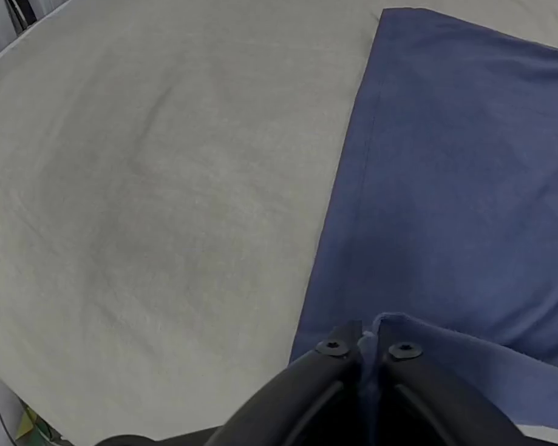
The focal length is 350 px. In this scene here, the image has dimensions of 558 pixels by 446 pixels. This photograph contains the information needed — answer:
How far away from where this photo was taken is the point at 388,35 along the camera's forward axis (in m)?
0.314

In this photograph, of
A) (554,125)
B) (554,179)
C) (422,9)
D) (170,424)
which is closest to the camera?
(170,424)

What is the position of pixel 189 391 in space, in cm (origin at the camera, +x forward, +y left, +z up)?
(17.6, 5.3, -9.1)

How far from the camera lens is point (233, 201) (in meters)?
0.237

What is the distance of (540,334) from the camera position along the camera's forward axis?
0.150 metres

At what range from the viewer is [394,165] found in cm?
22.9

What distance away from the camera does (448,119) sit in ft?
0.805

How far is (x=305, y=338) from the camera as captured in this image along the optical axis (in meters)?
0.177

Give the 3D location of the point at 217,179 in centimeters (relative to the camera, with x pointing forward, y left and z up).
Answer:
(24.9, 4.5, 3.0)

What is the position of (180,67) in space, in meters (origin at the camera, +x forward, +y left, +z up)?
(0.346, 0.115, 0.160)

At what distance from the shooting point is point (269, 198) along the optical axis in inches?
9.17

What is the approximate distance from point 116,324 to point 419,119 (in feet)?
0.863

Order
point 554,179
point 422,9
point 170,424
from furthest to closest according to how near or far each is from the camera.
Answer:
1. point 422,9
2. point 554,179
3. point 170,424

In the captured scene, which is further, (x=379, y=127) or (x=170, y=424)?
(x=379, y=127)

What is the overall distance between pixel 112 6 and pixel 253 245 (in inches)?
22.75

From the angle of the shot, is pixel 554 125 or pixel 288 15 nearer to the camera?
pixel 554 125

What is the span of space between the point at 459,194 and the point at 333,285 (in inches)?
4.16

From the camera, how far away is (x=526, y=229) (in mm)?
184

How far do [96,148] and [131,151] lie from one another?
4.2 cm

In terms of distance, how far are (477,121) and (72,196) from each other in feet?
1.123

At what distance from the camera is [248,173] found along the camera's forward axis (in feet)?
0.814

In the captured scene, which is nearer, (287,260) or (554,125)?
(287,260)

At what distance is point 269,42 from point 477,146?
250 millimetres
